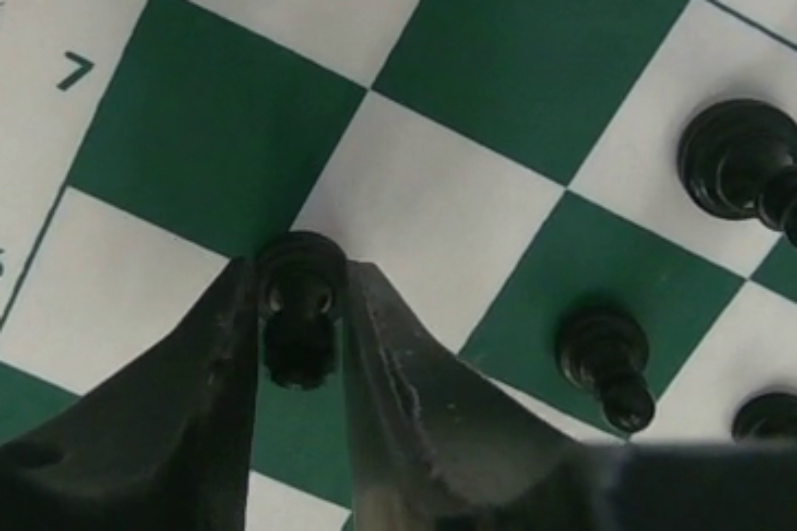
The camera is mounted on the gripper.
* **the small black pawn near <603, 348>_width (metres):** 0.013
* **the small black pawn near <603, 348> max extent (metres):** 0.019
